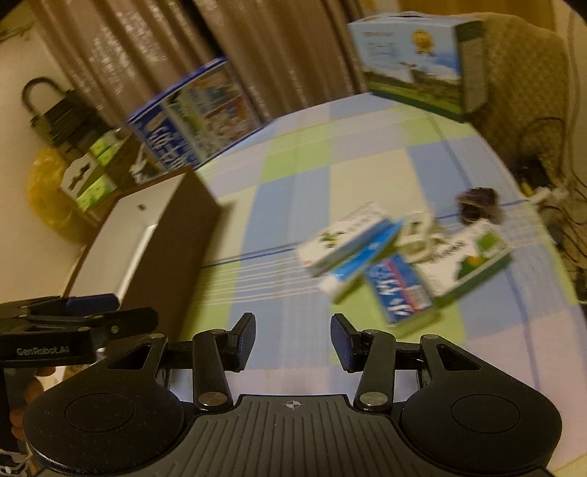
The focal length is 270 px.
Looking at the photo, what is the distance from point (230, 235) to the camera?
1.519ft

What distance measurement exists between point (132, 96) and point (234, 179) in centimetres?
148.6

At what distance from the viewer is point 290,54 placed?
1.179 m

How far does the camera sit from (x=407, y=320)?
0.803ft

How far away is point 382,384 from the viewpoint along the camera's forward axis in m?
0.063

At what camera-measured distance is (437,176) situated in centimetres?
36.7

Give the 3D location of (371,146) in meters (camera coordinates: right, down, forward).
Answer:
(0.145, -0.196, 0.463)

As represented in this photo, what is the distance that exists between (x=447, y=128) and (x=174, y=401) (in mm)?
554

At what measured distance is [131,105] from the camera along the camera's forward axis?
1.407 m

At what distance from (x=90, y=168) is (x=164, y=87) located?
2.192 feet

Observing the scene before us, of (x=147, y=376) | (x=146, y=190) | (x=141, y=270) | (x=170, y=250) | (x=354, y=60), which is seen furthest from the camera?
(x=354, y=60)

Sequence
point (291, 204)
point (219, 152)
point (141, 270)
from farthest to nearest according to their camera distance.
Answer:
point (219, 152)
point (291, 204)
point (141, 270)

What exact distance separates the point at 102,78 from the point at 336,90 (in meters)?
1.535

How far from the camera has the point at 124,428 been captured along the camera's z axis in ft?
0.133

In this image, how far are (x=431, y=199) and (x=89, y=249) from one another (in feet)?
2.021

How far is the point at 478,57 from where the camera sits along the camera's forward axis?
318mm

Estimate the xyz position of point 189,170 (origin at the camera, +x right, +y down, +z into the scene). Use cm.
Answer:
(-17.4, -14.0, 42.8)

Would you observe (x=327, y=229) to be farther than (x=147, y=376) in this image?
Yes

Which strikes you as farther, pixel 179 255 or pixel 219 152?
pixel 219 152

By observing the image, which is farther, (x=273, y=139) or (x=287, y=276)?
(x=273, y=139)

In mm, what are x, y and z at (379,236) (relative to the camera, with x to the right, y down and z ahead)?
(110, -21, 336)

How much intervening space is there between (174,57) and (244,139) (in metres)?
1.121

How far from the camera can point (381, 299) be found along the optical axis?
26.7 cm
